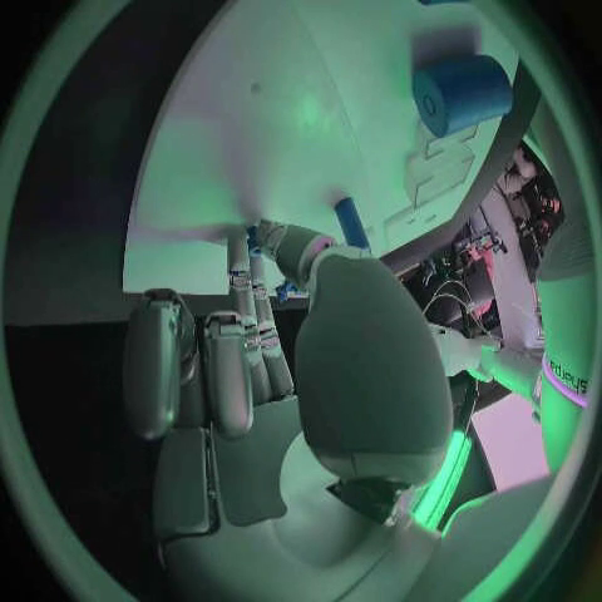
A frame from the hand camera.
> How much distance separates the camera from the peg at (351,225), in inches?
4.6
> Tell me whether the spot at (191,182) is closer to the camera than the spot at (376,183). Yes or no?
yes
